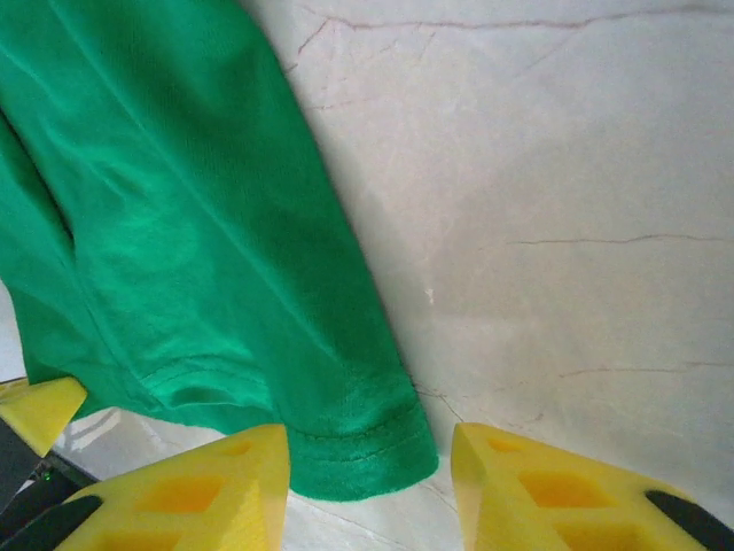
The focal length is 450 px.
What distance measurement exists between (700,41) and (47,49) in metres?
0.144

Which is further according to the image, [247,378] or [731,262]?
[247,378]

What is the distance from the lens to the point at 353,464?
0.113 metres

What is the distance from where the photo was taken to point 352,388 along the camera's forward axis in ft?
0.348

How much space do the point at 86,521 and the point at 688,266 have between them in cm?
9.1

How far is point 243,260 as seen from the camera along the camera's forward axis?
0.114 metres

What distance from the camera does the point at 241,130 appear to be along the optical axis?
0.315 ft

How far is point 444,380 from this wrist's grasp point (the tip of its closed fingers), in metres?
0.024

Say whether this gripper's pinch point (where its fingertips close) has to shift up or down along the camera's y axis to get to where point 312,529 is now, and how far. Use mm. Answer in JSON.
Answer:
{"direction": "down", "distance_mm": 66}

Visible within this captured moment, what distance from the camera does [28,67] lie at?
0.124 metres

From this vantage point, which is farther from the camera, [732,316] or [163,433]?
[163,433]

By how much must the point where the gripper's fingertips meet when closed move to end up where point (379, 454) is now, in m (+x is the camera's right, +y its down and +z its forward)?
(0.003, 0.009, 0.018)

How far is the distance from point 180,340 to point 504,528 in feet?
0.415

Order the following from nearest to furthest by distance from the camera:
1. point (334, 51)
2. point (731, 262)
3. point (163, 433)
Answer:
1. point (731, 262)
2. point (334, 51)
3. point (163, 433)

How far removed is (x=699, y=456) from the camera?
0.078 metres

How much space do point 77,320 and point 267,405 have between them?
0.419 feet

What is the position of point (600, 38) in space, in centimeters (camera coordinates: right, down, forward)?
(3.3, -3.3, 6.1)

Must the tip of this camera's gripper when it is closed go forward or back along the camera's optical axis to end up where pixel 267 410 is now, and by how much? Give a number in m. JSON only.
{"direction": "forward", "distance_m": 0.064}

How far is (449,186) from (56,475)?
1.780ft

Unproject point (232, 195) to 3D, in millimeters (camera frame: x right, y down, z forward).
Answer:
(-28, -18, 98)

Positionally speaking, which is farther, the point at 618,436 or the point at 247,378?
the point at 247,378

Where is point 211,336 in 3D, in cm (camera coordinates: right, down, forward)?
(-4.9, 2.0, 14.7)

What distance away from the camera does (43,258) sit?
21.1 cm

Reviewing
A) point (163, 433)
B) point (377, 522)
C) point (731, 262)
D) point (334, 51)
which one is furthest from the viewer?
point (163, 433)

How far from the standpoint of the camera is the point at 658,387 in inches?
3.02

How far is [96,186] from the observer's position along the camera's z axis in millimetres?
139

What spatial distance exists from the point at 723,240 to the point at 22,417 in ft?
0.928
